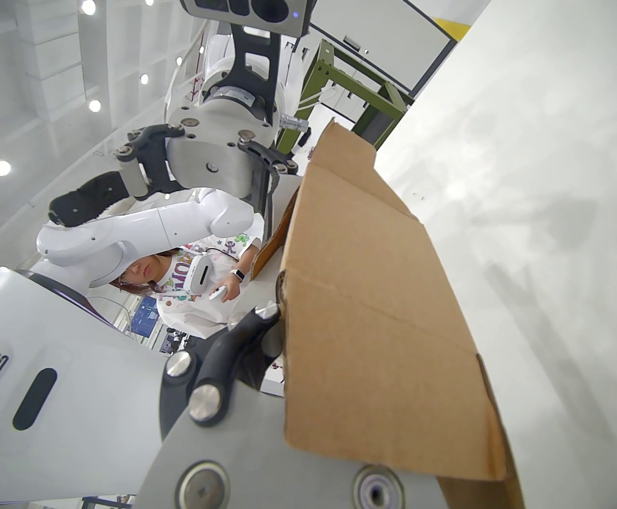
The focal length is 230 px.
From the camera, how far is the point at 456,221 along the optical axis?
269mm

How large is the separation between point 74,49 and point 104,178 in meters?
5.704

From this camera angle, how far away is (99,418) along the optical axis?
0.896 feet

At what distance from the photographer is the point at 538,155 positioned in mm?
197

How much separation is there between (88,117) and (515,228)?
606.5cm

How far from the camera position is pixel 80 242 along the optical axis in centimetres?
36.2

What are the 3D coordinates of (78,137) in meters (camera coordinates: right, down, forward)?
(-4.102, -1.940, 3.928)

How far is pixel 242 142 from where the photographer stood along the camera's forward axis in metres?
0.144

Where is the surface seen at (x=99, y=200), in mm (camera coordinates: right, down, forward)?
(-113, -24, 123)

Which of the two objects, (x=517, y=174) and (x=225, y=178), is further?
(x=517, y=174)

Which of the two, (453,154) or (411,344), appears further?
(453,154)

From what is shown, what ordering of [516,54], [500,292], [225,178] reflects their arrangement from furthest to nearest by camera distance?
[516,54] → [500,292] → [225,178]

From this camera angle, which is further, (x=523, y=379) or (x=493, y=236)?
(x=493, y=236)

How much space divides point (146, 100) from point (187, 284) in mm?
6297

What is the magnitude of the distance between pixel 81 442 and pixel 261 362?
382 mm

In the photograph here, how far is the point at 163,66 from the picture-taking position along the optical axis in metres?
4.995

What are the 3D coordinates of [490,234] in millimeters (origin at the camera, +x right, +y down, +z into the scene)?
(196, -9, 225)

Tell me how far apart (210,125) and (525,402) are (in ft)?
1.022

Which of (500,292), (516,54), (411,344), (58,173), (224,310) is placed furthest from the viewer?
(58,173)

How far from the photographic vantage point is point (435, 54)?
100.5cm

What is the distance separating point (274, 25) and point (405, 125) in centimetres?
39.5

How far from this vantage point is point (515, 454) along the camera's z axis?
147mm

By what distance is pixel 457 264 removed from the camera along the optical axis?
0.825ft
